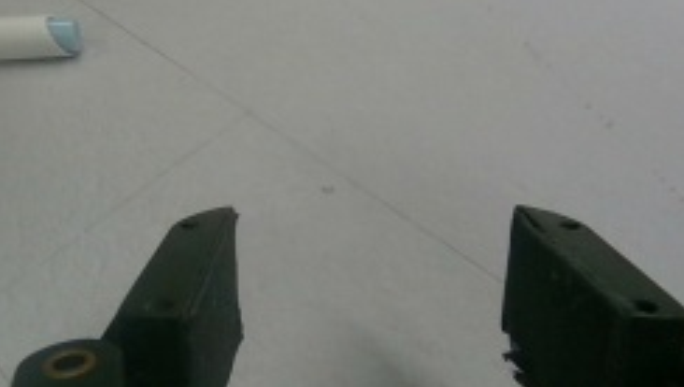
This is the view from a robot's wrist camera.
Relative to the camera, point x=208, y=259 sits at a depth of 3 in.
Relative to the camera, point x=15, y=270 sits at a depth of 6 in.
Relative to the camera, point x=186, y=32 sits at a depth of 8 in.
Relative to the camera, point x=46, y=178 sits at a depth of 6 in.
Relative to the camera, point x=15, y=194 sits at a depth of 6 in.
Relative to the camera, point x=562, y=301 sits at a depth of 3 in.
